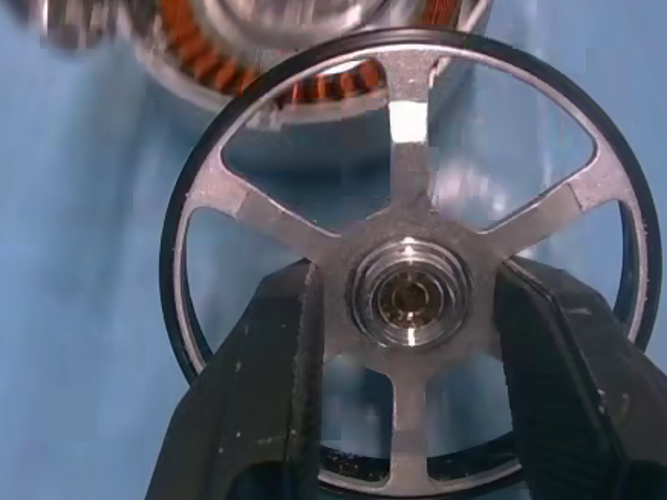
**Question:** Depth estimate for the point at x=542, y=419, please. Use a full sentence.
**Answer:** Measured from the camera, the point at x=542, y=419 is 7.4 centimetres away.

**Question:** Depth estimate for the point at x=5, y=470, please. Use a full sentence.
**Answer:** Measured from the camera, the point at x=5, y=470 is 13.4 centimetres away.

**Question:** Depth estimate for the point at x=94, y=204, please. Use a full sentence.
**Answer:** Measured from the camera, the point at x=94, y=204 is 15.8 centimetres away.

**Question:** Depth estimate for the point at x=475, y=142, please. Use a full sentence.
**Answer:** Measured from the camera, the point at x=475, y=142 is 15.6 centimetres away.

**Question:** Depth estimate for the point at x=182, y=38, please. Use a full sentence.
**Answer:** Measured from the camera, the point at x=182, y=38 is 14.3 centimetres away.

